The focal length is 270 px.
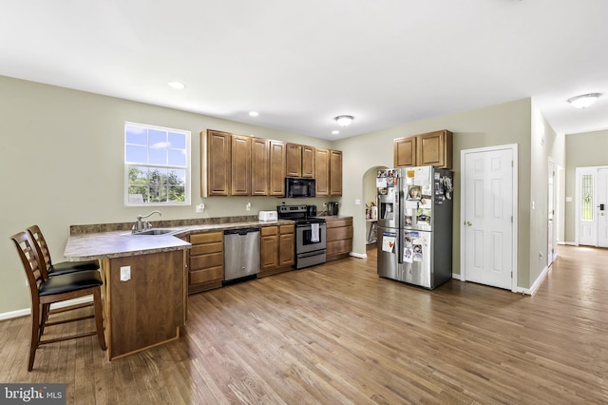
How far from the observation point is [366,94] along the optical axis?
11.9 feet

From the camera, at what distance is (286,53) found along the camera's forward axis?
2.62 m

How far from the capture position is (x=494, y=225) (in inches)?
159

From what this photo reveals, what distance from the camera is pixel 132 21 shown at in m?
2.14

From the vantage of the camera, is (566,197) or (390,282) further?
(566,197)

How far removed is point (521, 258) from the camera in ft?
12.5

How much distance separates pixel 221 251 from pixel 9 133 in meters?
2.81

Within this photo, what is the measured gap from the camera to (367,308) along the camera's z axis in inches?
130

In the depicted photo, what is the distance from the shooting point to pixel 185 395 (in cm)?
186

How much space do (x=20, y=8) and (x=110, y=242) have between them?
6.50 feet

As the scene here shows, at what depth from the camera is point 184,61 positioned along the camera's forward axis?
2.76 metres

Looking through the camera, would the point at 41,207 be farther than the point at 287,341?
Yes

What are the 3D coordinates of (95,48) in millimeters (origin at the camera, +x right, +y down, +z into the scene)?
(-1969, -1449, 2525)

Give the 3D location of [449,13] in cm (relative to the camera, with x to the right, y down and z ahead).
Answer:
(112, -144, 205)

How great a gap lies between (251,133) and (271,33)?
2.95 metres

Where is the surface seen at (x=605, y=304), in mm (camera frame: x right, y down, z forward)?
(3795, 1285, 3365)

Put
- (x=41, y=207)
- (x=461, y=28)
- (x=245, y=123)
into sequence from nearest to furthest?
(x=461, y=28), (x=41, y=207), (x=245, y=123)

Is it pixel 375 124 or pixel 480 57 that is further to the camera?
pixel 375 124

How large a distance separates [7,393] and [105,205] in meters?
2.30

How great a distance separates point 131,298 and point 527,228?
487cm

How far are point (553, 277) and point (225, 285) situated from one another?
17.8ft

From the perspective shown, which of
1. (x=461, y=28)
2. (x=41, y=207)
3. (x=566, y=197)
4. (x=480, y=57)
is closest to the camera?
(x=461, y=28)

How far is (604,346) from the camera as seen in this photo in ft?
8.03
